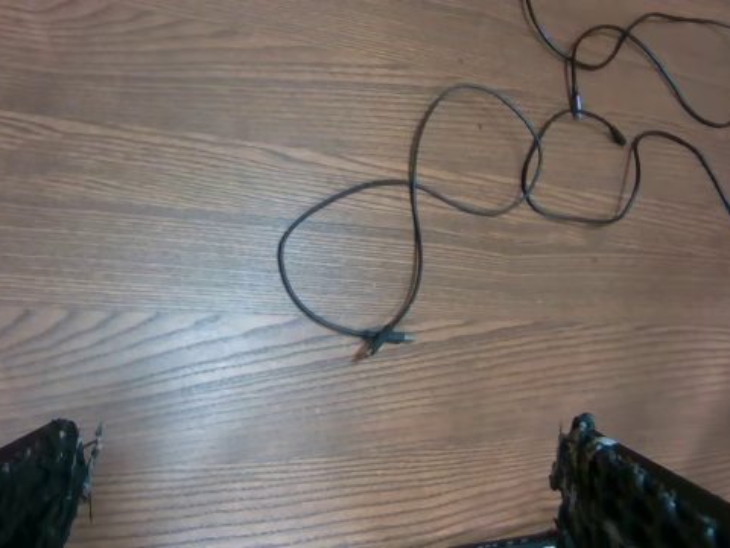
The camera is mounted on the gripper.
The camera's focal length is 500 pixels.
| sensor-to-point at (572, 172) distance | 61.6 centimetres |
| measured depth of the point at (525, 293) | 54.4 centimetres |
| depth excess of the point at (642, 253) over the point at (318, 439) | 21.1 centimetres |
